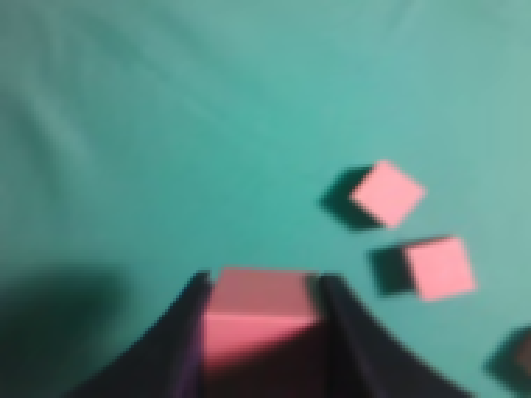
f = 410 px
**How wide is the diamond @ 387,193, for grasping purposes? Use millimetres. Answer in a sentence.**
In reality, the diamond @ 387,193 is 32 mm wide.

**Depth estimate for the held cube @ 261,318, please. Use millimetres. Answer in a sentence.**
Along the camera's viewing axis, the held cube @ 261,318 is 92 mm out.

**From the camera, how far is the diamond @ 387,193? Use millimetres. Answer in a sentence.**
From the lens, the diamond @ 387,193 is about 237 mm away.

